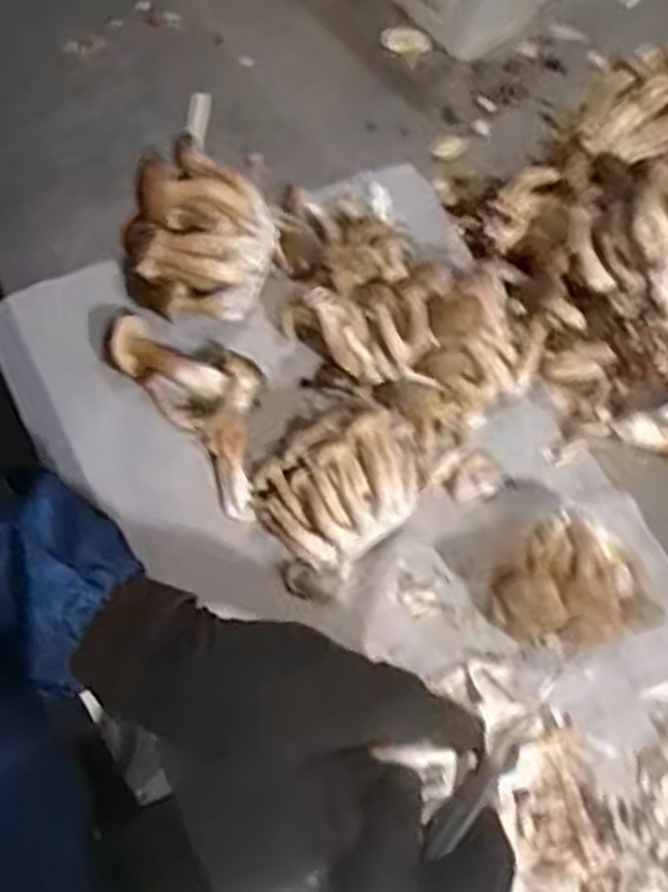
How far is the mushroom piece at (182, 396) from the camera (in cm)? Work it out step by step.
Edges: (107, 328), (253, 518)
True span ≈ 14.4 cm
Span in the image = √((253 − 107)² + (518 − 328)²) = 240 px
Focal length ≈ 920 px
Distance from the camera = focal length × true span / span in the image = 920 × 14.4 / 240 = 55.2 cm
